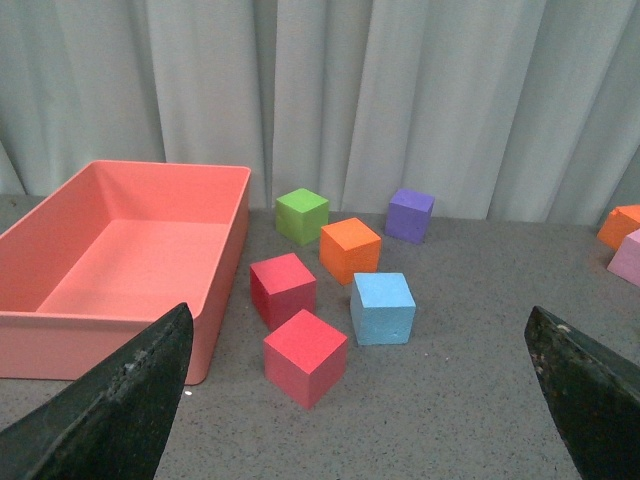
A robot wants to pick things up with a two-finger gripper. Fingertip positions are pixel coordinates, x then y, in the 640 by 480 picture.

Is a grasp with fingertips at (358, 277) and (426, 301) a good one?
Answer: No

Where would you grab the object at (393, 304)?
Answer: [[342, 300], [415, 327]]

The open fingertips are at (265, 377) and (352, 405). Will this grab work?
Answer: No

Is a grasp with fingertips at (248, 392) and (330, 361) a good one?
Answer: No

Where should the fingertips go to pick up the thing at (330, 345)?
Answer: [[260, 355], [347, 370]]

